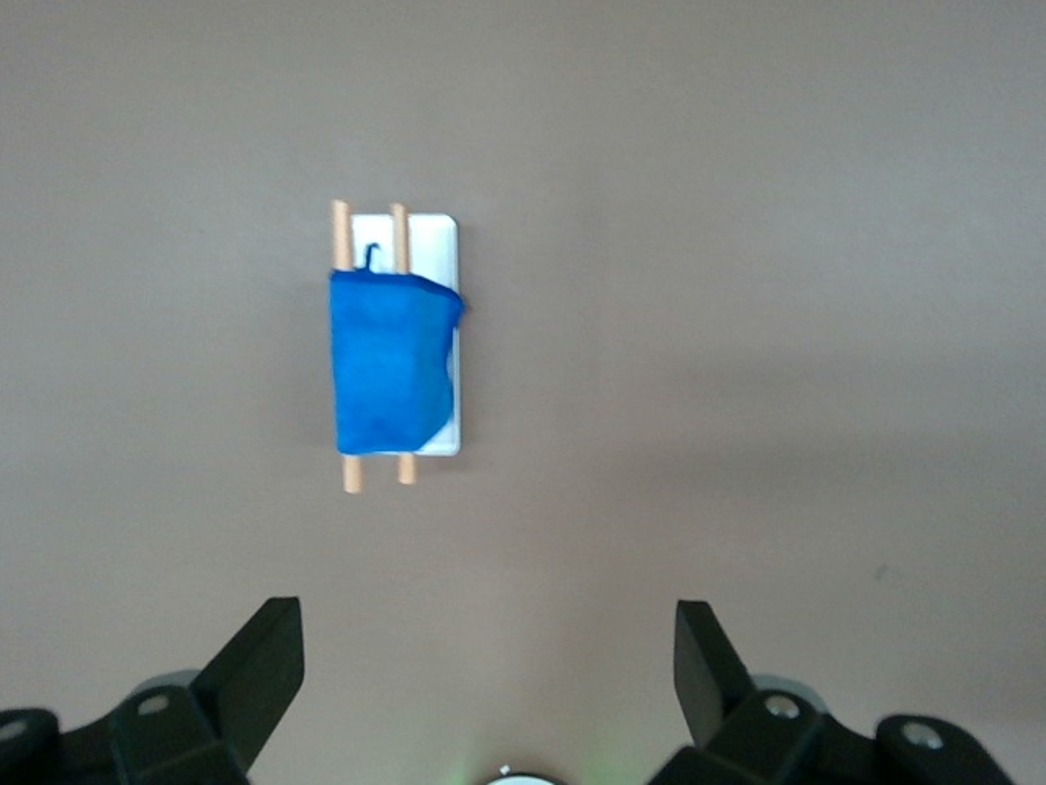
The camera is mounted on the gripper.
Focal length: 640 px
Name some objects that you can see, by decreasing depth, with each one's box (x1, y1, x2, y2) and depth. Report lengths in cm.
- white rectangular box: [351, 214, 461, 456]; 62.7 cm
- wooden stick: [391, 203, 417, 486]; 57.0 cm
- wooden stick: [332, 200, 363, 494]; 54.2 cm
- blue cloth: [330, 268, 464, 455]; 53.1 cm

